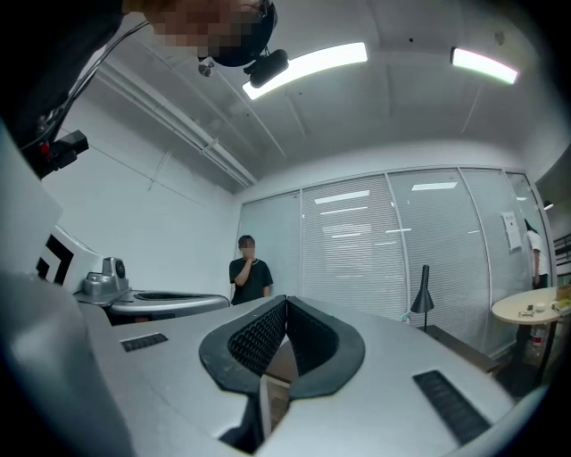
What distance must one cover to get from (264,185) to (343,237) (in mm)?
1439

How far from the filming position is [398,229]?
42.95 inches

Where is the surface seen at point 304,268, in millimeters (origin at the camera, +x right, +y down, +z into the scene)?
(188, 423, 1429)

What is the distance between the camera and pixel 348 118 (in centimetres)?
169.6

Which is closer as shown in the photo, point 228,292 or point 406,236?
point 406,236

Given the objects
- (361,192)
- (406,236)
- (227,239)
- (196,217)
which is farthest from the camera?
(227,239)

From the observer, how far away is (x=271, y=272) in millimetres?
1587

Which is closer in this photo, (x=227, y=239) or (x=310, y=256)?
(x=310, y=256)

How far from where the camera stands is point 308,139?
197.2 centimetres

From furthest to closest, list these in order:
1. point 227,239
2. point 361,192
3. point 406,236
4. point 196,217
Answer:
point 227,239 → point 196,217 → point 361,192 → point 406,236

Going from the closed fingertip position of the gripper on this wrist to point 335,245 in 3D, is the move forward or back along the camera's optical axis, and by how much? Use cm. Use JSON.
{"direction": "forward", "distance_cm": 124.4}

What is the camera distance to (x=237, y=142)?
208.0 cm

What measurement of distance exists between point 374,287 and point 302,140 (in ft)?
7.636

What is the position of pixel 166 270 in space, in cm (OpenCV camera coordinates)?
(-140.7, 48.2, 121.5)

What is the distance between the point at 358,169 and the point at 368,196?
41.1 cm

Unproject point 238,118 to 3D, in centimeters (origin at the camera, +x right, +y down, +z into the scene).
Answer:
(-80.1, -182.9, 176.9)

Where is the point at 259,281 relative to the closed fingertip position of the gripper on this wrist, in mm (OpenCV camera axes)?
(-285, 486, 1217)

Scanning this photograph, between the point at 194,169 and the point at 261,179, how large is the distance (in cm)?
107.8

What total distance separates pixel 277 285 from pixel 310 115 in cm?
255.3

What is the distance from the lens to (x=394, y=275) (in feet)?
3.285

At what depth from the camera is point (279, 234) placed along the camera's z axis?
169.6 cm

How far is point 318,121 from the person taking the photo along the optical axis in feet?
6.077

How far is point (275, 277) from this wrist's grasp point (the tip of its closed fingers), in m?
1.535

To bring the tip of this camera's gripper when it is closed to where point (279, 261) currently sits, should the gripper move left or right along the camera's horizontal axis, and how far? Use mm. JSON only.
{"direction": "left", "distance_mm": 85}

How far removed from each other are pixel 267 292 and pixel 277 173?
1.692 metres

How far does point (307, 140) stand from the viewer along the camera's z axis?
1972 millimetres

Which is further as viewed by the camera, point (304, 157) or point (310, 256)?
point (304, 157)
